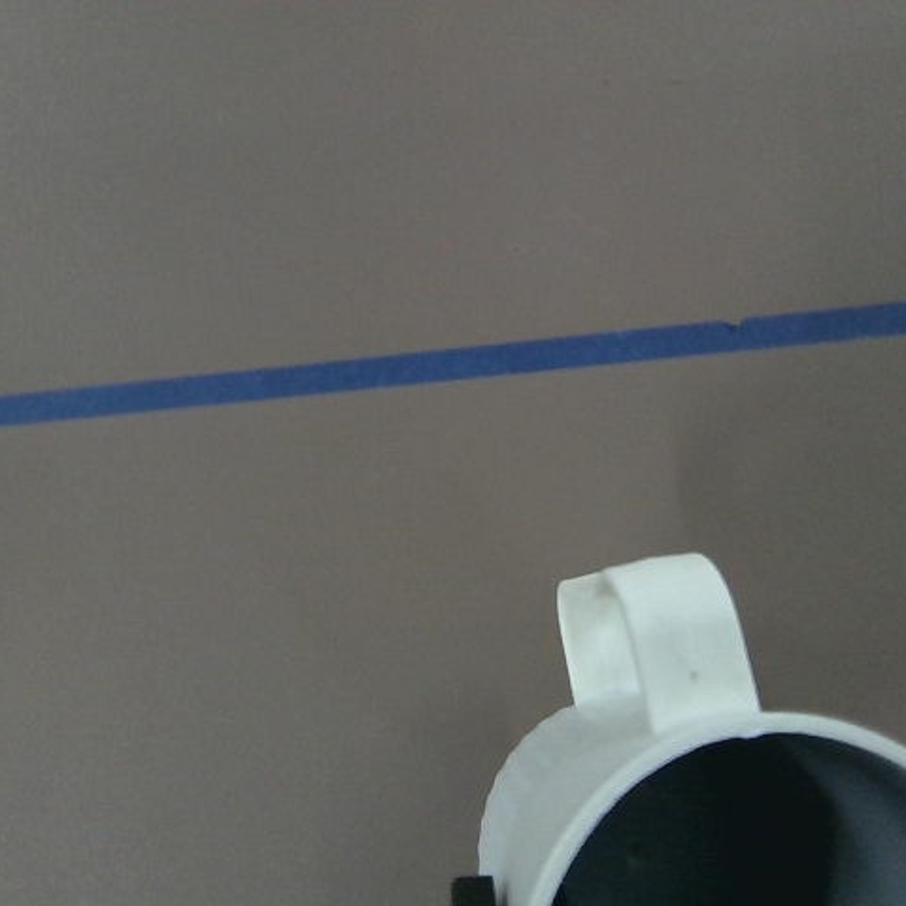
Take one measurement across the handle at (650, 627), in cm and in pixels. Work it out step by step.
Physical span ~ 2.9 cm
Endpoints: (636, 561), (671, 725)
Apparent span = sqrt((671 - 636)**2 + (725 - 561)**2) = 168 px
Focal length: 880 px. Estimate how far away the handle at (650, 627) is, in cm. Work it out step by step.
Distance from the camera = focal length * physical span / apparent span = 880 * 2.9 / 168 = 15.2 cm
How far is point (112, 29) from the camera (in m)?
0.26
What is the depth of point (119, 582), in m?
0.26
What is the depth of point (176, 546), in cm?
26.1
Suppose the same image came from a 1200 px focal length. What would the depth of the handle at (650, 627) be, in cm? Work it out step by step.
Distance from the camera = focal length * physical span / apparent span = 1200 * 2.9 / 168 = 20.7 cm
